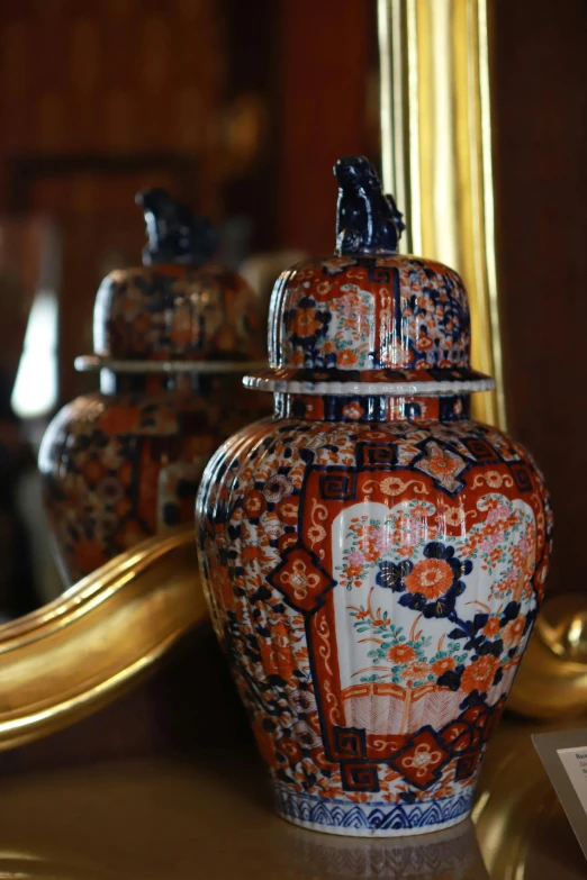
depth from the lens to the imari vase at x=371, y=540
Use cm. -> 98.1 cm from the camera.
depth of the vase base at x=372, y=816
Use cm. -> 105.3 cm from the camera.
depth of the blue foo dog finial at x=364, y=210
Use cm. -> 106.3 cm from the camera.
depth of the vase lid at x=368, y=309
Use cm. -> 102.5 cm from the camera.
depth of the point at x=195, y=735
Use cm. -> 119.9 cm from the camera.
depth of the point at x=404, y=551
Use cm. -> 98.1 cm from the camera.
